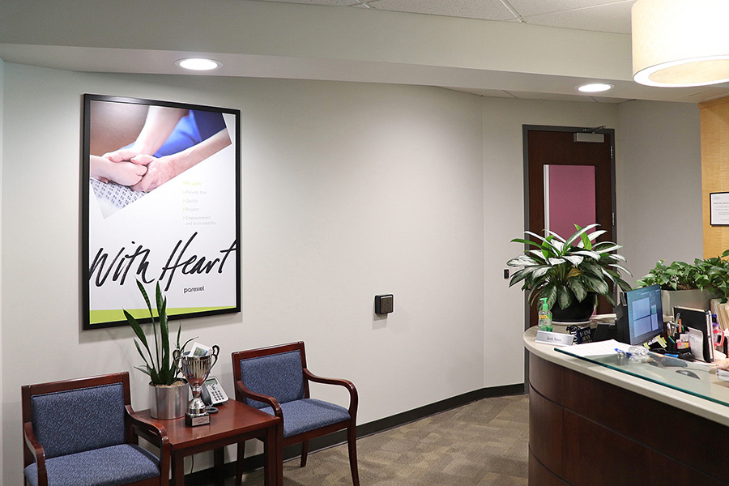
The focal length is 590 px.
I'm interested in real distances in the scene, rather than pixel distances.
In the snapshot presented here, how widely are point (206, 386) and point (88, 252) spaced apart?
0.77 metres

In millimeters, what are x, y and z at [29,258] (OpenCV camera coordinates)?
(-1361, 64, 2385)

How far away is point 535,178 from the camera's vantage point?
4.31m

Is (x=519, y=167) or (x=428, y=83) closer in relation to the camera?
(x=428, y=83)

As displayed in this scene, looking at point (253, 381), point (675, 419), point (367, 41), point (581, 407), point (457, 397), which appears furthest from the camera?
point (457, 397)

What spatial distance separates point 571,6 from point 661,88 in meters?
0.80

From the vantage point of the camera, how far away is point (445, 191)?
390 cm

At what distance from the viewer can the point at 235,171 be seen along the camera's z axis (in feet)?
9.53

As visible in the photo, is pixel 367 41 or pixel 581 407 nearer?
pixel 581 407

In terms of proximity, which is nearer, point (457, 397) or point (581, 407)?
point (581, 407)

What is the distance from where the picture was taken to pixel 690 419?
1571mm

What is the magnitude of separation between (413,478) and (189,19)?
2.28 metres

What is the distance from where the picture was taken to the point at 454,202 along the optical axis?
3.96m

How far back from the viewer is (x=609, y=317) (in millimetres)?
2926

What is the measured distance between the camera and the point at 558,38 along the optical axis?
8.69ft

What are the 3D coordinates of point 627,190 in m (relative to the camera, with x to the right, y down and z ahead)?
(2.02, -0.40, 4.51)

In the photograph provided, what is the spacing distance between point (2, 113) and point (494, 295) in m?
3.16

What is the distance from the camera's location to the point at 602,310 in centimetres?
448

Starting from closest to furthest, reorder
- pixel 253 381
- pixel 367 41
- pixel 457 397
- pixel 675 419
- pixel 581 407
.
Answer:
1. pixel 675 419
2. pixel 581 407
3. pixel 367 41
4. pixel 253 381
5. pixel 457 397

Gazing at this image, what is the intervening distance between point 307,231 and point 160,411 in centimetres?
121

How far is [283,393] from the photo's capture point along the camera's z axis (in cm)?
288

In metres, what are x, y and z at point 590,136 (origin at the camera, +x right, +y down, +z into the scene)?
(1.71, -0.80, 4.43)

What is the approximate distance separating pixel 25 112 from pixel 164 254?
804mm
